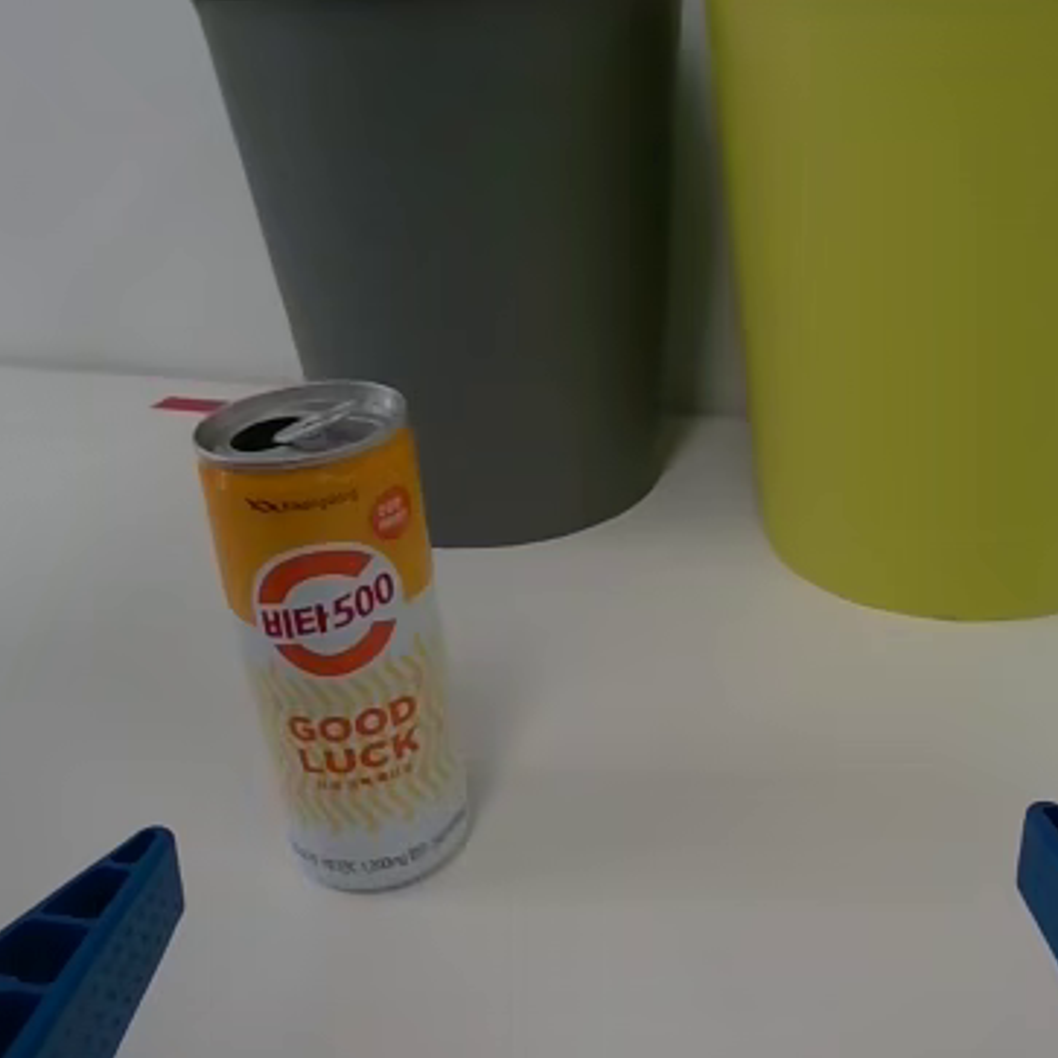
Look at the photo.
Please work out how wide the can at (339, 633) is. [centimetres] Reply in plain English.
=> The can at (339, 633) has a width of 4.8 cm.
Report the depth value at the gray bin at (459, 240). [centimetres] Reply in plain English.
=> The gray bin at (459, 240) appears at a camera distance of 42.7 cm.
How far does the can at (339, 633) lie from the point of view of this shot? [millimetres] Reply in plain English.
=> The camera is separated from the can at (339, 633) by 277 mm.
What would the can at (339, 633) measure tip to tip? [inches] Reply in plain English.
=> Lengthwise, the can at (339, 633) comes in at around 5.5 in.
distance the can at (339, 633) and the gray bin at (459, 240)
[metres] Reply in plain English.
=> The real-world distance between the can at (339, 633) and the gray bin at (459, 240) is approximately 0.200 m.
